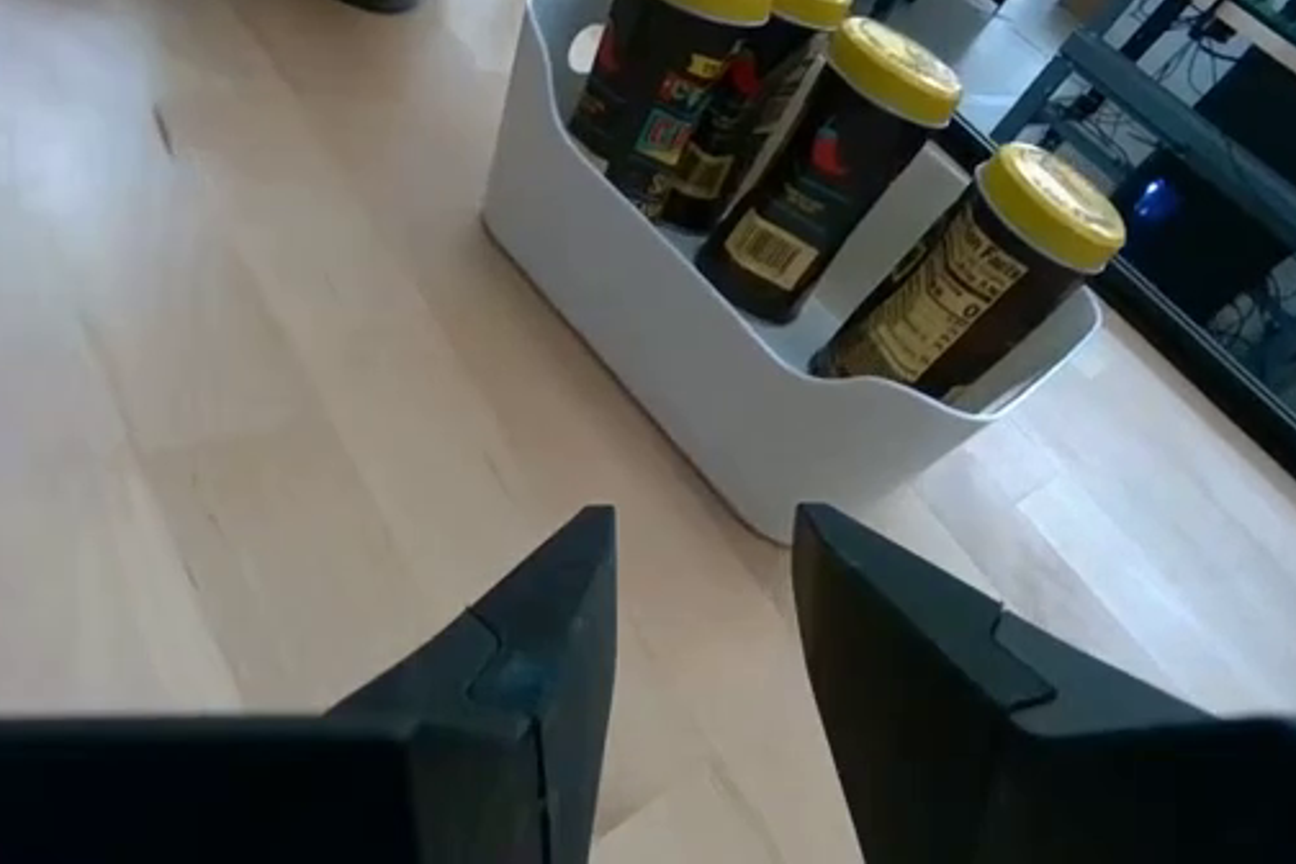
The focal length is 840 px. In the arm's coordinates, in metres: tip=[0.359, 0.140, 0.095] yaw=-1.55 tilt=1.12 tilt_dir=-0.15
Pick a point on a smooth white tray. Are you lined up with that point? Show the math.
Smooth white tray: at (790, 438)
Going straight down, the gripper lands at: (509, 796)
Gap right in the picture ~ 0.063 m
Gap up in the picture ~ 0.094 m
Picture right, in the arm's axes = (cos(yaw), sin(yaw)) = (cos(-1.55), sin(-1.55)) = (0.021, -1.000)
Picture up, in the arm's axes = (-sin(yaw), cos(yaw)) = (1.000, 0.021)
Move = gap right * picture right + gap up * picture up = 0.063 * (0.021, -1.000) + 0.094 * (1.000, 0.021) = (0.095, -0.061) m
Goal = tip + move = (0.359, 0.140) + (0.095, -0.061) = (0.454, 0.079) m
Length of the move = sqrt(0.095**2 + (-0.061)**2) = 0.113 m
Lined up (within 0.02 m)? 0.113 >= 0.02, so no
